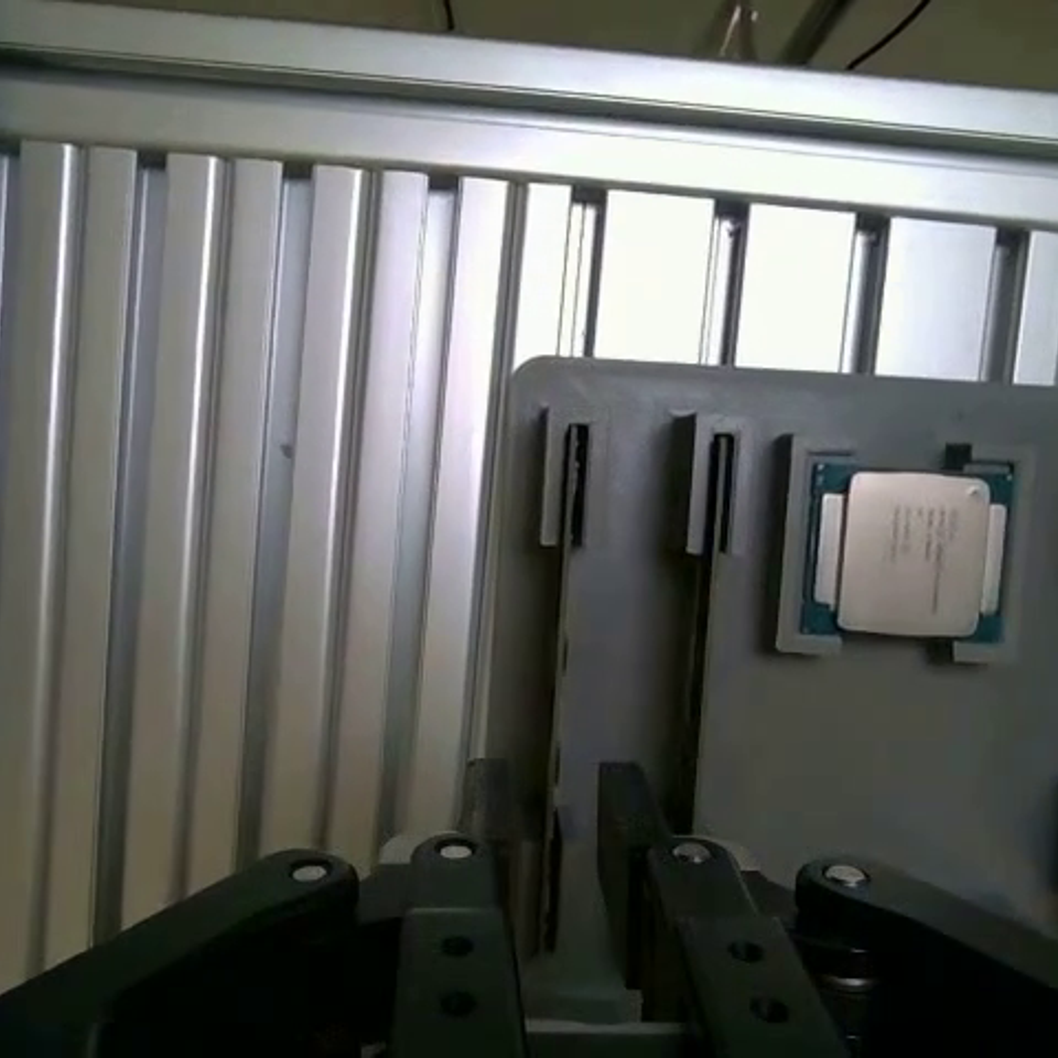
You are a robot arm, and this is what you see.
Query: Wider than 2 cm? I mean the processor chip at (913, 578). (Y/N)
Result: Y
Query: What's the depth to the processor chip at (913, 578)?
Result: Its depth is about 22.3 cm.
